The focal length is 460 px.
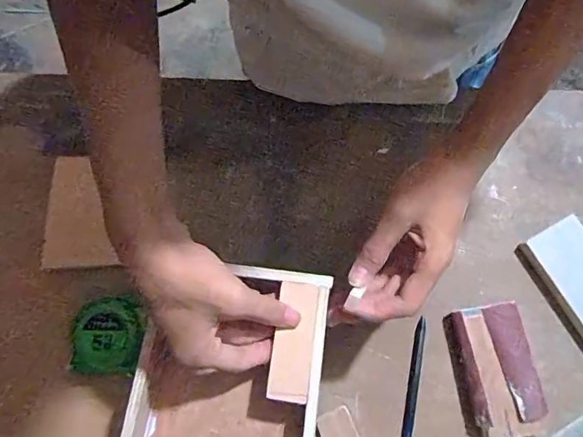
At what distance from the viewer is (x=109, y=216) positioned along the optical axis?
311mm

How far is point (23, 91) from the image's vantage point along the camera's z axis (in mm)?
540

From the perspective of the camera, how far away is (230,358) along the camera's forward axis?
1.182ft

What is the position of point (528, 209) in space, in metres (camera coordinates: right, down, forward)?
(0.255, -0.011, 0.482)

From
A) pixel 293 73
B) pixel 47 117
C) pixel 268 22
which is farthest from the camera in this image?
pixel 47 117

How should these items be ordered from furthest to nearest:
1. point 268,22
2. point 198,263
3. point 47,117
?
point 47,117, point 268,22, point 198,263

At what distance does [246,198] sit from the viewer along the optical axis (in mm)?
510

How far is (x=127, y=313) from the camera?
0.446m

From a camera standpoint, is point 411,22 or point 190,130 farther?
point 190,130

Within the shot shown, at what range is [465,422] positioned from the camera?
44.1 cm

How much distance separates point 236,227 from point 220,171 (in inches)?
2.57

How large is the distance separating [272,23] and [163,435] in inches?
14.18

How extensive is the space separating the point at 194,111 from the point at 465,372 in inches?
14.98

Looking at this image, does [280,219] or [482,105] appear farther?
[280,219]

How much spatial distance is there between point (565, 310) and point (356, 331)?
0.209 meters

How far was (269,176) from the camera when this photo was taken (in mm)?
516

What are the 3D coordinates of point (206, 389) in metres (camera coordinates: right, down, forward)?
(-0.070, 0.141, 0.410)

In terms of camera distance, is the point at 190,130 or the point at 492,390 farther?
the point at 190,130

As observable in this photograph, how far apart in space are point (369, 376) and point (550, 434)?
173 mm

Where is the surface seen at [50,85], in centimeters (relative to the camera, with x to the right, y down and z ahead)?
(-28.0, -15.7, 53.7)

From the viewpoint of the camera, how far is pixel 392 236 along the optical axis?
34.6cm

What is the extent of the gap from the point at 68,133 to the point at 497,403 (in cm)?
51.3

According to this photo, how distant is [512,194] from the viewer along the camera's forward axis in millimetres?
489
